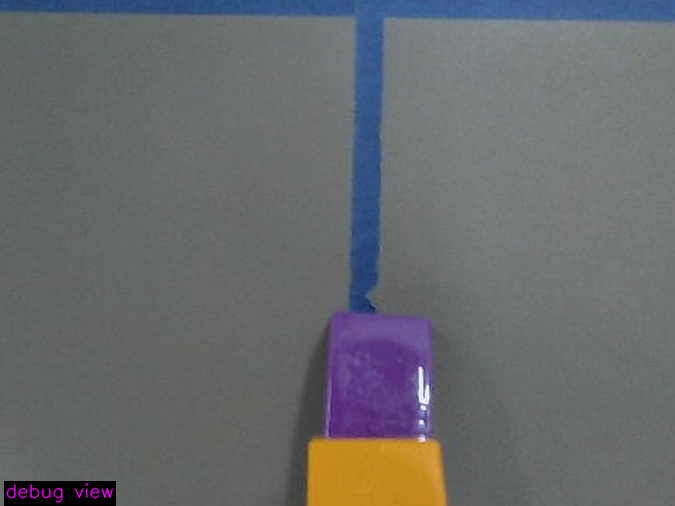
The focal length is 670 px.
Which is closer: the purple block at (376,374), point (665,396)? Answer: The closer one is the purple block at (376,374).
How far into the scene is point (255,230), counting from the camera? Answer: 23.1 cm.
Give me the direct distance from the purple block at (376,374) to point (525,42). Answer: Just about 13.0 cm.
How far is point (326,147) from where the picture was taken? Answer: Estimated at 23.5 cm.
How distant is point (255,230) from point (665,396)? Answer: It comes to 14.9 cm.
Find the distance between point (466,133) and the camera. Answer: Estimated at 23.7 cm.
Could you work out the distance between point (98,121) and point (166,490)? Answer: Roughly 12.9 cm in a straight line.
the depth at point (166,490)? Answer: Roughly 21.8 cm from the viewpoint.
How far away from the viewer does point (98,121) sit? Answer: About 23.6 cm from the camera.
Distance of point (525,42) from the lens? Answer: 24.1 cm.
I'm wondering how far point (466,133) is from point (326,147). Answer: Around 4.9 cm.
